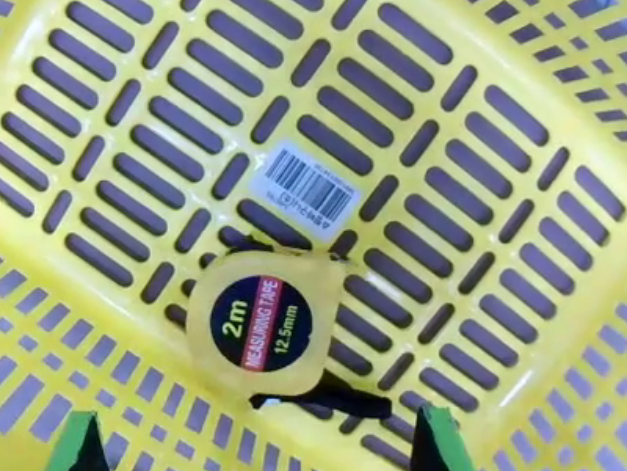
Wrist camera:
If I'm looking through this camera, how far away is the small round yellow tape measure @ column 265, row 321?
21.6 cm
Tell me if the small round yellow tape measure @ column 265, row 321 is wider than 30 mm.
yes
